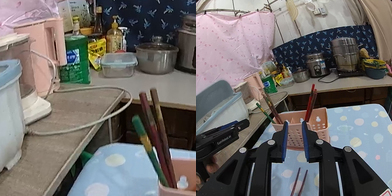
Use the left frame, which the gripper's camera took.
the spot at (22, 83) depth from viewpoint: 618 mm
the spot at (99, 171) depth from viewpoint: 465 mm
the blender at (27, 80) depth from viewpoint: 617 mm
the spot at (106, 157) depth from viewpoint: 511 mm
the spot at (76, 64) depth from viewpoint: 794 mm
